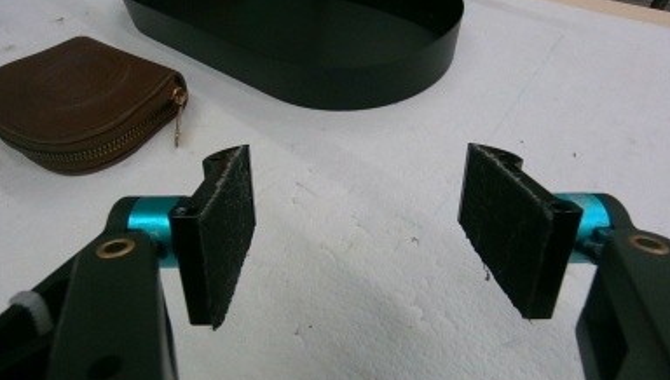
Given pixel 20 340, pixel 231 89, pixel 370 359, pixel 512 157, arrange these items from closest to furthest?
pixel 20 340, pixel 512 157, pixel 370 359, pixel 231 89

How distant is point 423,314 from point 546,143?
119 millimetres

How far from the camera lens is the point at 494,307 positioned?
144 mm

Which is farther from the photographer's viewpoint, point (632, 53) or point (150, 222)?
point (632, 53)

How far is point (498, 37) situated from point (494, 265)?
233mm

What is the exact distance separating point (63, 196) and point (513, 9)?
0.33 m

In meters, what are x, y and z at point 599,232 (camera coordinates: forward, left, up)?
(0.077, -0.054, -0.009)

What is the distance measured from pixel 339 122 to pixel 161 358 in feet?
0.60

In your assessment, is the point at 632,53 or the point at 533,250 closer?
the point at 533,250

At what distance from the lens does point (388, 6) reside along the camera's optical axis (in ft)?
1.01

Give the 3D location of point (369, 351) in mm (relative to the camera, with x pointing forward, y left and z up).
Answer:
(136, -12, -58)

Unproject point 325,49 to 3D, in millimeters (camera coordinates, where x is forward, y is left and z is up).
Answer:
(273, 7, 101)

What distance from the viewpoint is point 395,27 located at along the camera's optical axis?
11.35 inches

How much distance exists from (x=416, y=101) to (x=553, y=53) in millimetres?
108

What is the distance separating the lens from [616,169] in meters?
0.18

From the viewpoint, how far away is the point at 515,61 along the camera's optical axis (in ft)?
0.82

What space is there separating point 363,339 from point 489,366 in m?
0.04

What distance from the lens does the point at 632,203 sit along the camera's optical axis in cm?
17.2

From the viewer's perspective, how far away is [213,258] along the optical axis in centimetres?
7.7

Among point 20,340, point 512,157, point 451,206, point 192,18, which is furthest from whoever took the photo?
point 192,18

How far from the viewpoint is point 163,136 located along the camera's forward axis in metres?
0.22

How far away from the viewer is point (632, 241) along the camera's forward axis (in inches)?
2.76

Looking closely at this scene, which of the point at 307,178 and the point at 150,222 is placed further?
the point at 307,178
